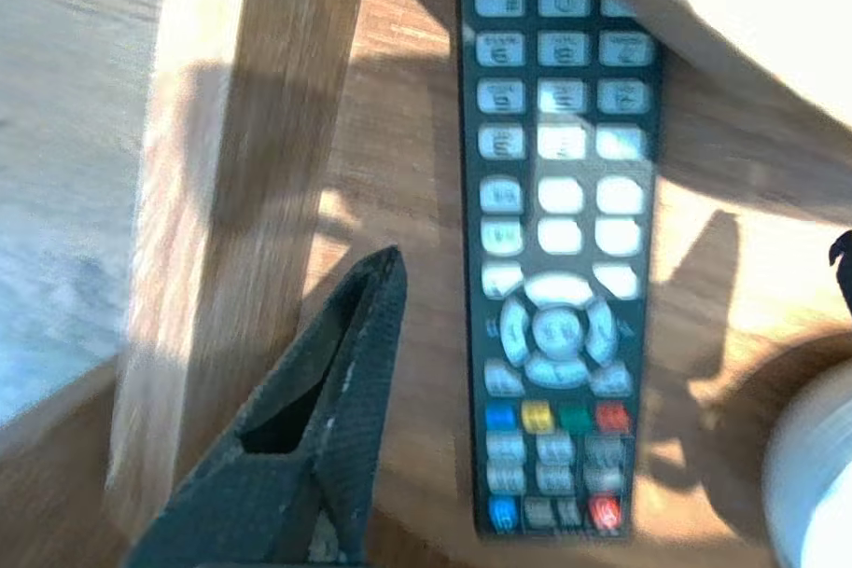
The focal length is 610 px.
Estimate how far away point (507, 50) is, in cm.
14.2
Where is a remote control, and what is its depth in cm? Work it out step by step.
Location: (560, 65)
Opposite edges: (463, 232), (650, 227)
Size in the image = √((650 − 463)² + (232 − 227)²) = 187 px
Physical size ≈ 4.7 cm
Depth = focal length × physical size / size in the image = 610 × 4.7 / 187 = 15.3 cm
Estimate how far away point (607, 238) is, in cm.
15.4
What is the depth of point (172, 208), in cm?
10.5
